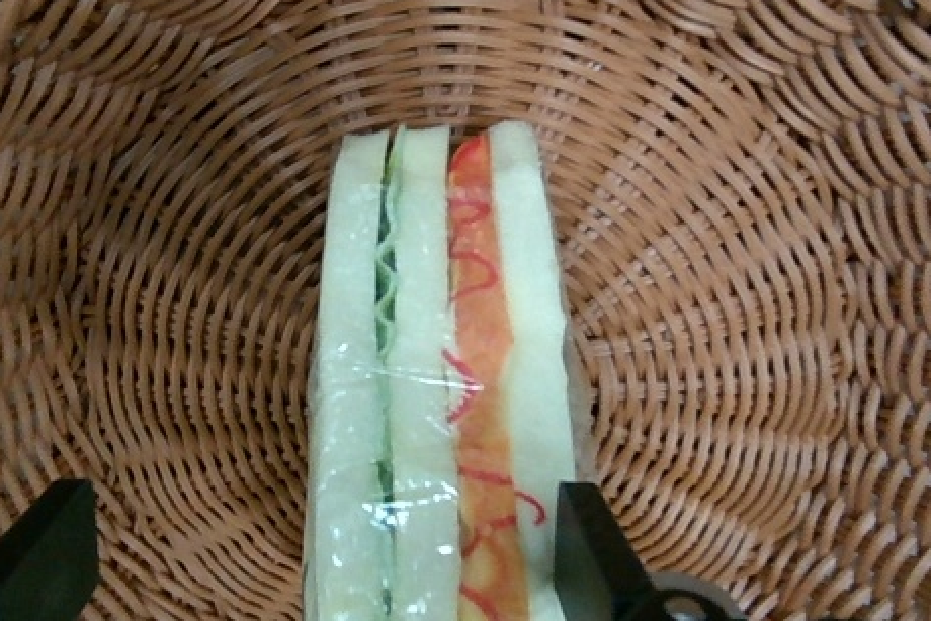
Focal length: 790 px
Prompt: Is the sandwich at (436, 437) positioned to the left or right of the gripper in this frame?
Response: Right!

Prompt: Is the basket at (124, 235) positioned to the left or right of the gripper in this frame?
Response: Left!

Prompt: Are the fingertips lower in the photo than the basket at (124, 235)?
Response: Yes.

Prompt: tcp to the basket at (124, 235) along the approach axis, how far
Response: Around 0.06m to go.

